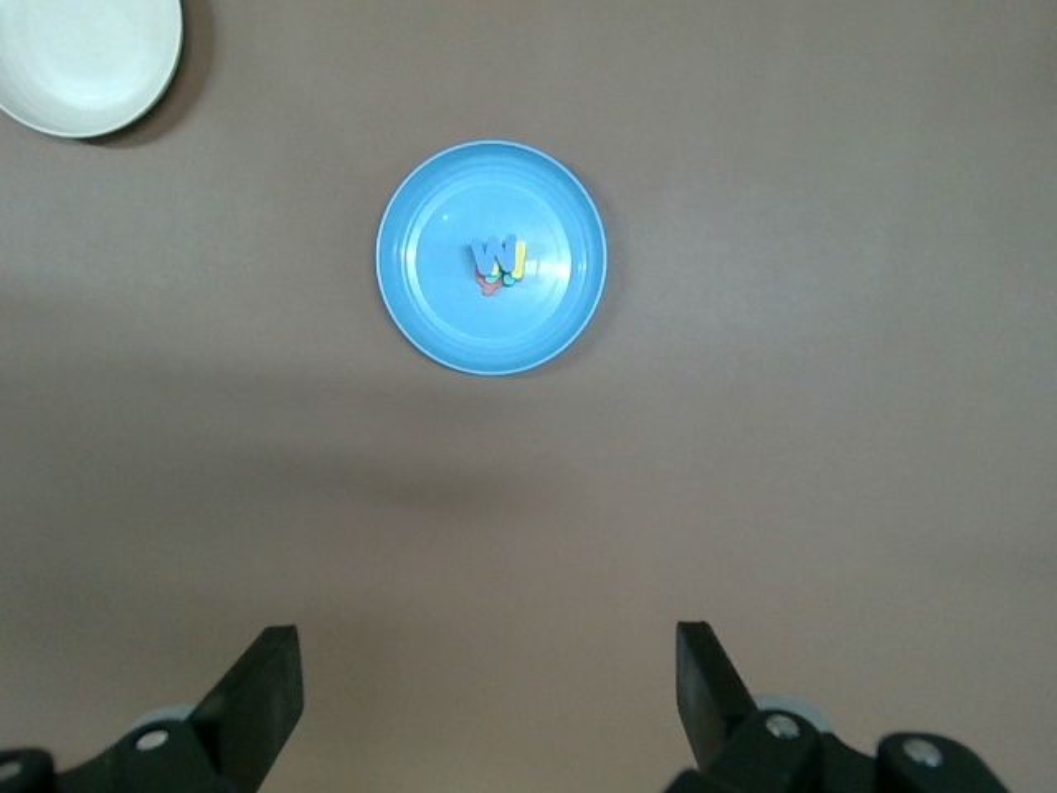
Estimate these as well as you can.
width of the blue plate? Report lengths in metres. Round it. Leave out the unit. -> 0.20
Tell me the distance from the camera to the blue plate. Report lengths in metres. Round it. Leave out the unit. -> 0.56
